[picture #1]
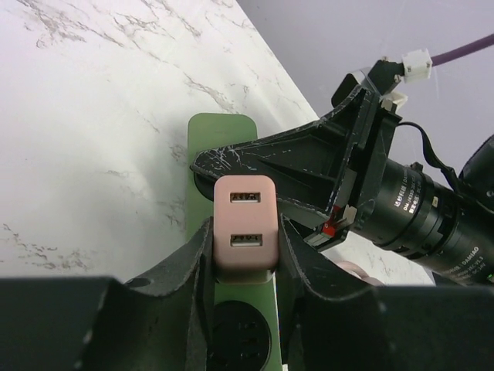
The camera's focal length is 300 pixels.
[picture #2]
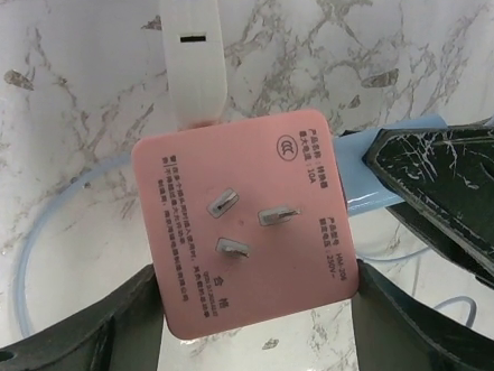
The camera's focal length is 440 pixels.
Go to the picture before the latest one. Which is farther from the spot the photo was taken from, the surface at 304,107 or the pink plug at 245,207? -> The surface at 304,107.
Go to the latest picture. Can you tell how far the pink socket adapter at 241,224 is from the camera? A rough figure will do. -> 13 cm.
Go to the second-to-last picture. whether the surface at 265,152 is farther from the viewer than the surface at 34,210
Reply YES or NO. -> YES.
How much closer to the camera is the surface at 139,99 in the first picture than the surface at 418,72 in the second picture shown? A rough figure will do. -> 5 cm.
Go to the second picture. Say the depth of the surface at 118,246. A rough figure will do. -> 21 cm.
